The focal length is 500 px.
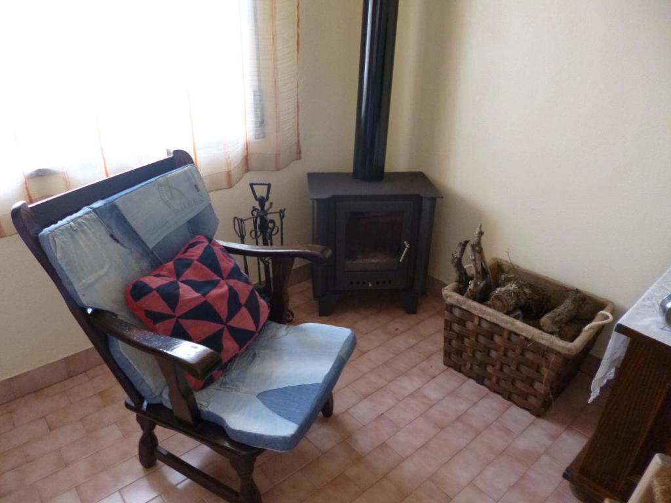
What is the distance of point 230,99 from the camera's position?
2.02 m

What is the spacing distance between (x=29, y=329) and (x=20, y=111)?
79 cm

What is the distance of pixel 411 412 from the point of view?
6.10ft

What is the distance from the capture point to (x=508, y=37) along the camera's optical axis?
194 cm

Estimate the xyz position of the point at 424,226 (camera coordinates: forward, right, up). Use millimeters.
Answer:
(2203, 397, 112)

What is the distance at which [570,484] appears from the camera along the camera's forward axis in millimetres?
1569

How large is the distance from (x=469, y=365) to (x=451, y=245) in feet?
2.15

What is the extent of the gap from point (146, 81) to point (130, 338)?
1013 mm

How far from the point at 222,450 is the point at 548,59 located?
1.73 meters

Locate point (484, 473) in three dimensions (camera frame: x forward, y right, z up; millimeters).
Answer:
(1625, 488, -728)

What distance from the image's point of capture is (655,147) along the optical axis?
1655 millimetres

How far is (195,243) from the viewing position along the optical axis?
1562mm

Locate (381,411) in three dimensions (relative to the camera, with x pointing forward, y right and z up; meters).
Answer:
(1.86, 0.17, -0.60)

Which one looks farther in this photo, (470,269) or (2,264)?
(470,269)

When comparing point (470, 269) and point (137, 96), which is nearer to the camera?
point (137, 96)

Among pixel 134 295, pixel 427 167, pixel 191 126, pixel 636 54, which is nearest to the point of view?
pixel 134 295

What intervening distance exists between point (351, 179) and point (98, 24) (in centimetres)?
118

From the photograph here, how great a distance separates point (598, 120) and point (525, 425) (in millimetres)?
1129

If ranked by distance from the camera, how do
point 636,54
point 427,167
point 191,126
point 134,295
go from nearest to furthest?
1. point 134,295
2. point 636,54
3. point 191,126
4. point 427,167

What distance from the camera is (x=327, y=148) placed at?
98.3 inches

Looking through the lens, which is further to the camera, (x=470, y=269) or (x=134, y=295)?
(x=470, y=269)

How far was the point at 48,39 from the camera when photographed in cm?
153

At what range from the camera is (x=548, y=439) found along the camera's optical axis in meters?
1.76
